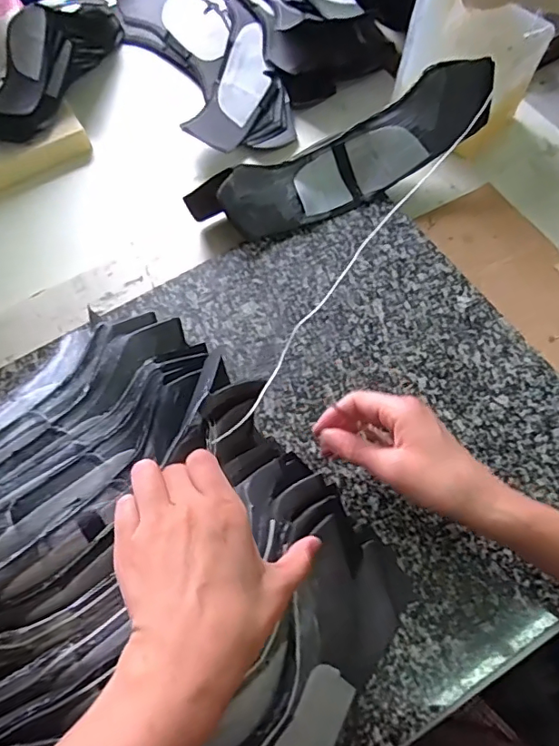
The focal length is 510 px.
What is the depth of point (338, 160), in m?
0.519
